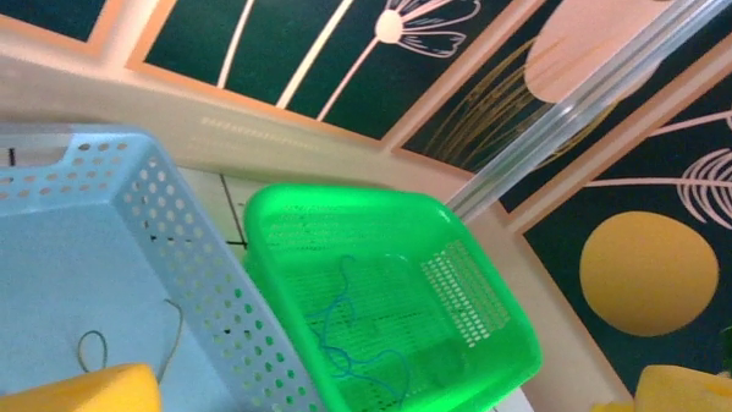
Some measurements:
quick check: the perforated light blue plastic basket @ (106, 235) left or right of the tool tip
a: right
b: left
b: left

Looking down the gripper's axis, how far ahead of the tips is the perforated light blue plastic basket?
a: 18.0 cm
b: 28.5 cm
b: 28.5 cm

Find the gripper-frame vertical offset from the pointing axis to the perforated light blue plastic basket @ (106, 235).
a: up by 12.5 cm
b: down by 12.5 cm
b: down by 12.5 cm

